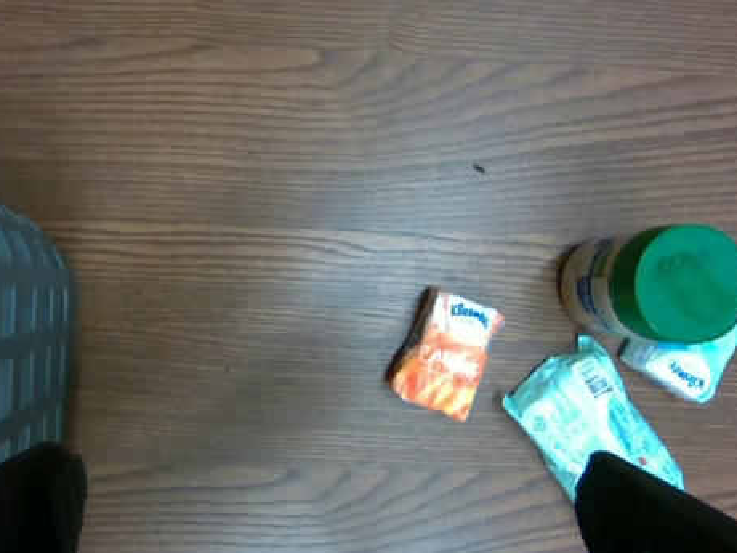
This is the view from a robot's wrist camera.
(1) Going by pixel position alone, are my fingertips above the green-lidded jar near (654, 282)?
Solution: no
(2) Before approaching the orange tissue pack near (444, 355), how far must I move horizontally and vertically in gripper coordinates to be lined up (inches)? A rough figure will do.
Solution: 3 inches right, then 4 inches down
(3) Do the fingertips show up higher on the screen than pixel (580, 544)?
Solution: yes
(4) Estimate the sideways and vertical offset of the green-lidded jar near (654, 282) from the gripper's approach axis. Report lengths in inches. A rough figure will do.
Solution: 7 inches right, then 2 inches down
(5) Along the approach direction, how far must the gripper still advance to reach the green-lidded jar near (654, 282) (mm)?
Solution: 180 millimeters
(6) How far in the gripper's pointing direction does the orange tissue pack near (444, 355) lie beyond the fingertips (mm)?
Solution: 205 millimeters
